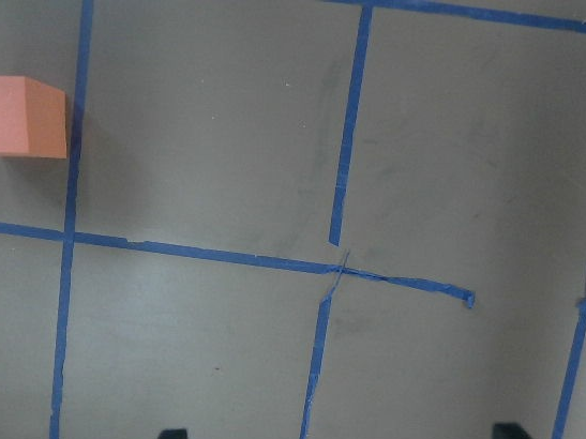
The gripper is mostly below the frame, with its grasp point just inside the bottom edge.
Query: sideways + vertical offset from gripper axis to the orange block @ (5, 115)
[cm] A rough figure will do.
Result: left 24, then up 14
